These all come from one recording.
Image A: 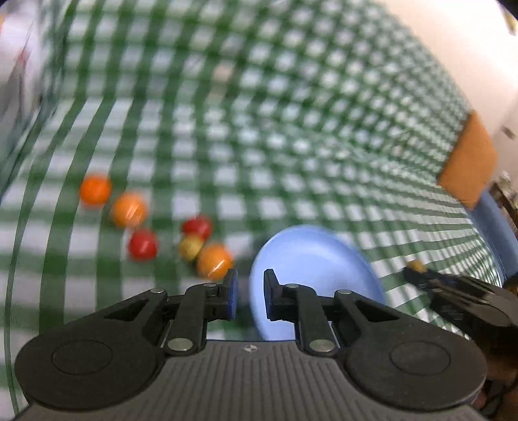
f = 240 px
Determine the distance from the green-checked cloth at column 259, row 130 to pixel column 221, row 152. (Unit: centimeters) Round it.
12 cm
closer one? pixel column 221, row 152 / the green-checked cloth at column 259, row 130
pixel column 221, row 152
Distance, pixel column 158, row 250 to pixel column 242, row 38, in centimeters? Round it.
41 cm
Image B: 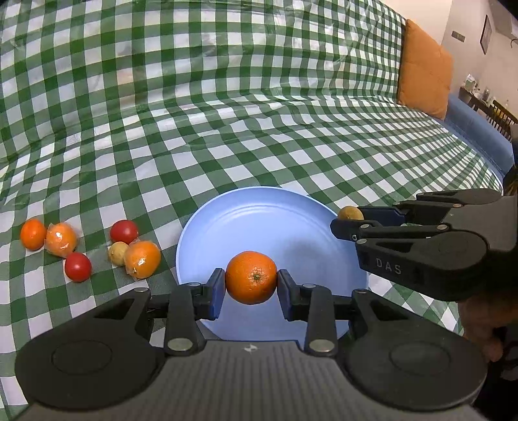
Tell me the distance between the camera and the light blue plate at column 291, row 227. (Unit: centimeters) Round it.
29 cm
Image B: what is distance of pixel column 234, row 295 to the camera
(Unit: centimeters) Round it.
15 cm
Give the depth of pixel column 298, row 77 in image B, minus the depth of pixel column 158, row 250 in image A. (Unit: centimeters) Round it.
33 cm
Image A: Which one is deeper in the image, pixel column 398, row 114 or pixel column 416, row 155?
pixel column 416, row 155
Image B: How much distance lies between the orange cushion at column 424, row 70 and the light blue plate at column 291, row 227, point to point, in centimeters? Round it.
107 cm
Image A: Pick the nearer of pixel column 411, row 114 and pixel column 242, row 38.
pixel column 242, row 38
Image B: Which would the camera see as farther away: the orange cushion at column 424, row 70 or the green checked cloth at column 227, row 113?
the orange cushion
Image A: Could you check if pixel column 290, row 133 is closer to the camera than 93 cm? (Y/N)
Y
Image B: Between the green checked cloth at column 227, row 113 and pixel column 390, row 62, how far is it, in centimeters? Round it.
80 cm
